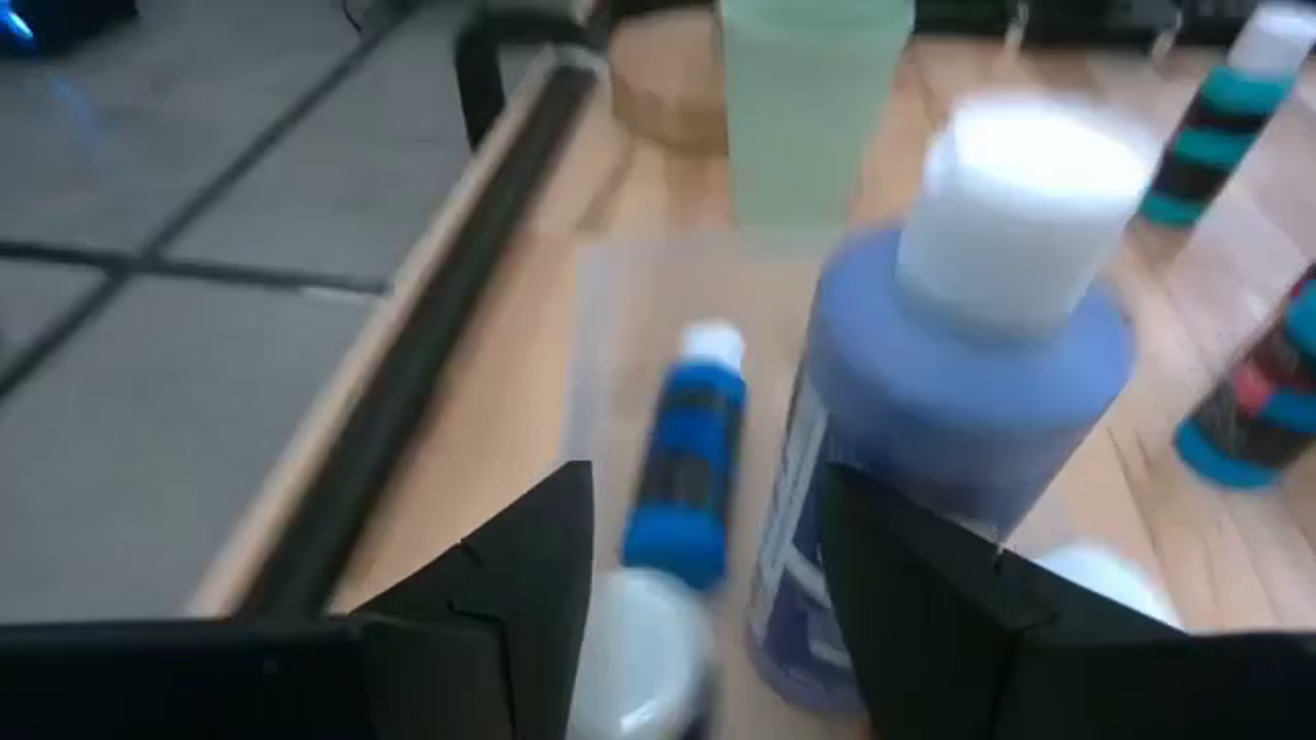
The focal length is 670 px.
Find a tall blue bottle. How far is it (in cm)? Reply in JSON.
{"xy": [967, 412], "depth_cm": 8.9}
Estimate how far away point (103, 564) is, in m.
1.18
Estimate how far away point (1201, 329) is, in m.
0.30
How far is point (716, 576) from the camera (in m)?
0.20
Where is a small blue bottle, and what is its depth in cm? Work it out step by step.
Location: (689, 463)
Edges: (646, 449), (734, 462)
Size in the image = √((734 − 646)² + (462 − 449)²) = 89 px
Actual size ≈ 2.9 cm
Depth = focal length × actual size / size in the image = 670 × 2.9 / 89 = 21.8 cm
